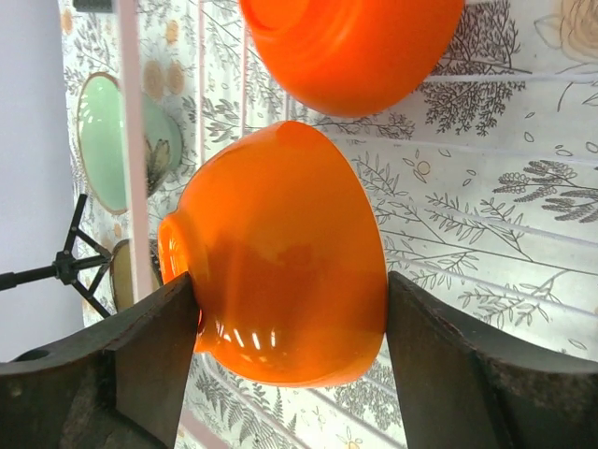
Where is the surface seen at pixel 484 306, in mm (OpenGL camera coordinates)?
(97, -43, -212)

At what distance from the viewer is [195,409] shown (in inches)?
17.98

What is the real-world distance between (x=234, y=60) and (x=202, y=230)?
0.218m

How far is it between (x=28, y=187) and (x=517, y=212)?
65.9 cm

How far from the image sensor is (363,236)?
129mm

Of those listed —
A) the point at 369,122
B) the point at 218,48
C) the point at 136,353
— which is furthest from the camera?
the point at 218,48

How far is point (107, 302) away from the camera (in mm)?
585

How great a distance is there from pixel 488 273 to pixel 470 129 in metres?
0.074

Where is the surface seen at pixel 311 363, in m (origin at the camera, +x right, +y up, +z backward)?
(0.004, -0.044, -0.128)

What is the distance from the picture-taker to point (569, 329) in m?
0.187

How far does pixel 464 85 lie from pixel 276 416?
0.301 meters

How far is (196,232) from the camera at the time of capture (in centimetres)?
13.4

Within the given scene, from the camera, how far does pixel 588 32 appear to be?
16.4 cm

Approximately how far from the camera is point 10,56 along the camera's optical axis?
1.771 ft

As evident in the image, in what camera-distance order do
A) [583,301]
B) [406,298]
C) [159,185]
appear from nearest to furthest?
[406,298] → [583,301] → [159,185]

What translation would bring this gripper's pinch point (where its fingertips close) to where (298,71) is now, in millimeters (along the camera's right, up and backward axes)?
(3, 88, -32)

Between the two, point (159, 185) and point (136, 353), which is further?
point (159, 185)

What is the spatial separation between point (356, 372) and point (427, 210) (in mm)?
117

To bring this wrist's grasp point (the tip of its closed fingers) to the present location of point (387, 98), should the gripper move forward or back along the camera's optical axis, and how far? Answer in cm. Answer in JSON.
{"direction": "forward", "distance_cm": 3.7}

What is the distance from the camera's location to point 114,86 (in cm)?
32.5

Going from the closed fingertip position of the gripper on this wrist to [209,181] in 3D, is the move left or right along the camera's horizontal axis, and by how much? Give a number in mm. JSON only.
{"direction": "left", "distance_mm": 28}

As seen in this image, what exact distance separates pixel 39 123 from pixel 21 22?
0.134 meters

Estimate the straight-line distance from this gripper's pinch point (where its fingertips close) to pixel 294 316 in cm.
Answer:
2.7

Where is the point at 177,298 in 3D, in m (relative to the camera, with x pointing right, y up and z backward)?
(-0.035, -0.022, -0.117)

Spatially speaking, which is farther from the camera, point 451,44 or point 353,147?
point 353,147

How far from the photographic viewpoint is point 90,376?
0.068m

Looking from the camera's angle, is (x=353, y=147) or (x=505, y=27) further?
(x=353, y=147)
